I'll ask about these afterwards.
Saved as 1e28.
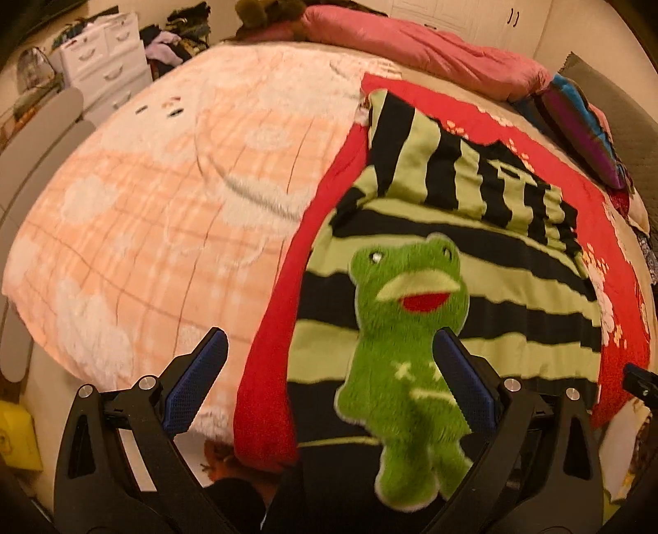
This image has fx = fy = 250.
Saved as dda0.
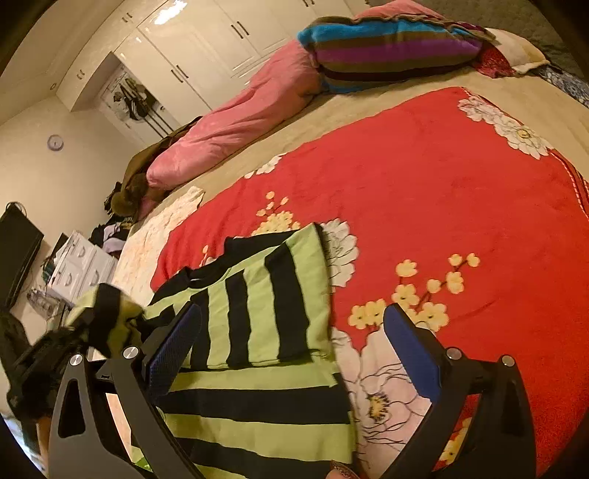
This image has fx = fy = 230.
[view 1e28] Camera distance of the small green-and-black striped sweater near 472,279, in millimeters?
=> Roughly 210mm.
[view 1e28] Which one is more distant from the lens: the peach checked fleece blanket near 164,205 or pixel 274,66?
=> Pixel 274,66.
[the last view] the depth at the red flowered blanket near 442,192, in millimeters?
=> Roughly 239mm.
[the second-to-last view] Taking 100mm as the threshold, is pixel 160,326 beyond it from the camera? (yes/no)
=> Yes.
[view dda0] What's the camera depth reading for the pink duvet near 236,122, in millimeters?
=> Roughly 672mm.
